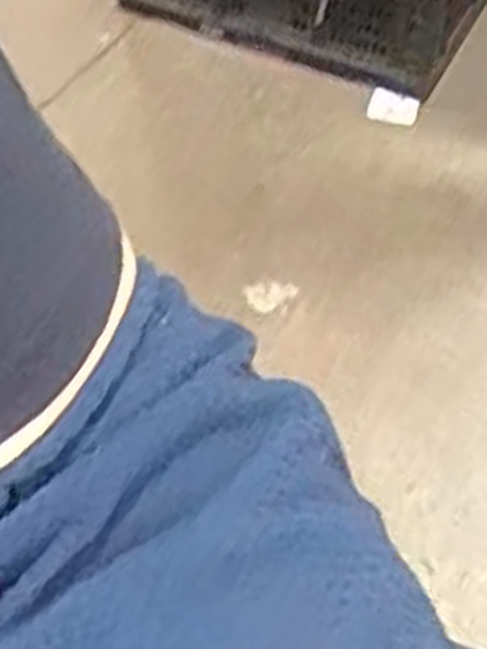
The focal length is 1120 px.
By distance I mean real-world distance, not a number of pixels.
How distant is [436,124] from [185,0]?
0.51 metres

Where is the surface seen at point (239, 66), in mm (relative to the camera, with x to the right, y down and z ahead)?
(-6, -462, 1973)

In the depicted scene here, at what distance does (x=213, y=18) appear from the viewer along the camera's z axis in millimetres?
1991

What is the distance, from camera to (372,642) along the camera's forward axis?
273 millimetres

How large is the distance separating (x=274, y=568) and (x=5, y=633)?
0.219 ft

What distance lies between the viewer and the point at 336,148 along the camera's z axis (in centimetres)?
192.1

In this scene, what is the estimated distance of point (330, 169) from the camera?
191.1 cm

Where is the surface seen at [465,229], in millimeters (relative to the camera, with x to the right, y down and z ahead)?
(362, -155, 1829)

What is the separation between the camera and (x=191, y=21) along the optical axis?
2.00 m

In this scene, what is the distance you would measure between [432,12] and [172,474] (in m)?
1.64

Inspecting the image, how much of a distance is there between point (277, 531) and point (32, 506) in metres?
0.06

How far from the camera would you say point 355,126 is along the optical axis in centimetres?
193.4

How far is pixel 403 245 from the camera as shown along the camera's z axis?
180.2cm

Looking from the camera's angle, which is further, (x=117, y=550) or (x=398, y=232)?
(x=398, y=232)

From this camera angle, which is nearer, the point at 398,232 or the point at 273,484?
the point at 273,484

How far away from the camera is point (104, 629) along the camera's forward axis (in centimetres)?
27.2

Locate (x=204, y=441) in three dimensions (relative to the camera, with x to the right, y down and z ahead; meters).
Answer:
(-0.010, 0.029, 0.295)

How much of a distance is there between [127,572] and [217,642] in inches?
1.06

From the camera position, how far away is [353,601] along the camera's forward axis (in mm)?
278

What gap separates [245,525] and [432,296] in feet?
4.82
